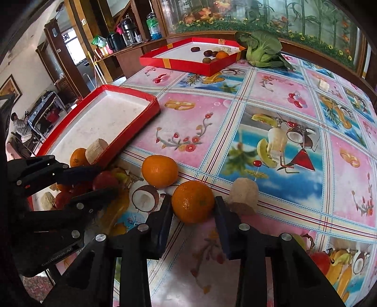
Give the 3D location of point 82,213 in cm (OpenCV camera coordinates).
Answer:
(-9.0, 4.1, 8.7)

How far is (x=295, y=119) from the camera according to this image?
6.57 inches

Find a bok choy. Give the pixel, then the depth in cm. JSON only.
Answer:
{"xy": [261, 49], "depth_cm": 23.0}

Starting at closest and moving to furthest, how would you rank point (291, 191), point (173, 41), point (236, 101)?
point (291, 191) < point (236, 101) < point (173, 41)

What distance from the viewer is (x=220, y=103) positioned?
20.5cm

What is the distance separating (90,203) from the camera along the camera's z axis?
0.102 metres

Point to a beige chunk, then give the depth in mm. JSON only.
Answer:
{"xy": [242, 194], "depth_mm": 107}

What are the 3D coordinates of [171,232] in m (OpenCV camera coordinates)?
(-0.019, 0.064, 0.121)

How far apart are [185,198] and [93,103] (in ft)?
1.054

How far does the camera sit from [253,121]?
176 millimetres

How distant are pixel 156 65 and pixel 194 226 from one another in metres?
0.395

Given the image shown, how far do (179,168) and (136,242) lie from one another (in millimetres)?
101

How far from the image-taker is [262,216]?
0.115 metres

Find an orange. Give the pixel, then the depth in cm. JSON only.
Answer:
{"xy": [192, 205], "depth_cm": 10.0}

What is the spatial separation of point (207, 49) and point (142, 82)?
256 mm

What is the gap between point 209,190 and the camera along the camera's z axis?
0.364 feet

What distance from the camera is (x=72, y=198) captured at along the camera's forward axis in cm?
9.1

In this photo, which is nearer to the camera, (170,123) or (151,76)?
(170,123)

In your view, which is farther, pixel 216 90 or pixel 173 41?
pixel 173 41

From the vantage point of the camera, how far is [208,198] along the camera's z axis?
0.106 m
